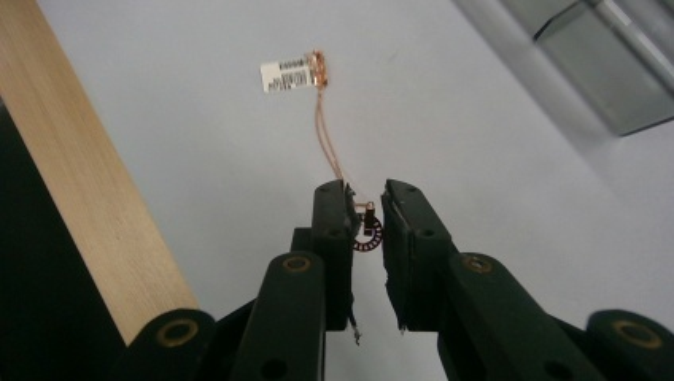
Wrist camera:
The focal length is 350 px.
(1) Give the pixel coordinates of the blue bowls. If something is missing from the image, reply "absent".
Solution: absent
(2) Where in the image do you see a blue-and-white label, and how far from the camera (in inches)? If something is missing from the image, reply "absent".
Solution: absent
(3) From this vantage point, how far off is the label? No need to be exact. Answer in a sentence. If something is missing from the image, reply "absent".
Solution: That's 7 in.
